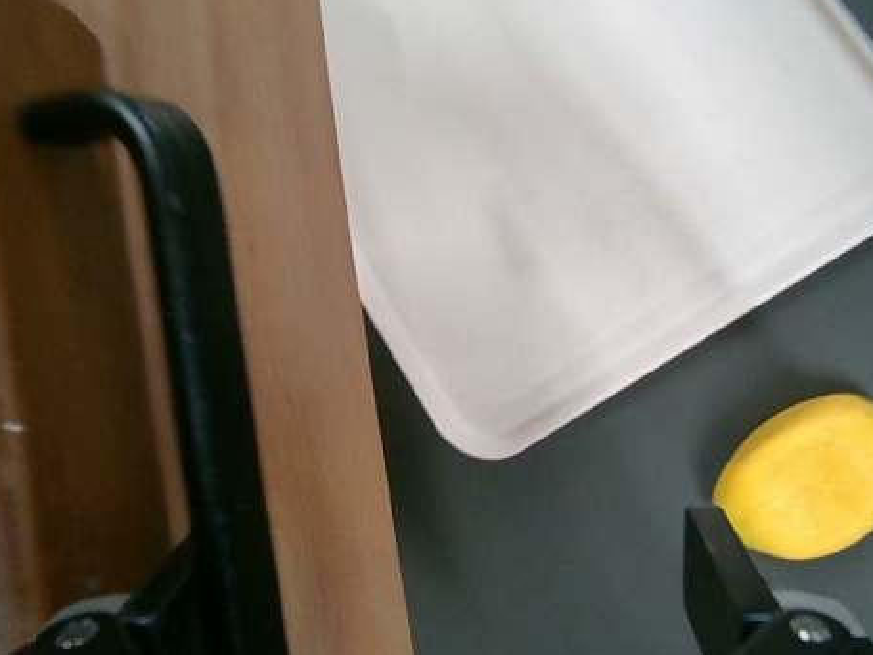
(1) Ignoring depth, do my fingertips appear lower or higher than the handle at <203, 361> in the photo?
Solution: Lower
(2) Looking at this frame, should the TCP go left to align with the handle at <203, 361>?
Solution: Yes
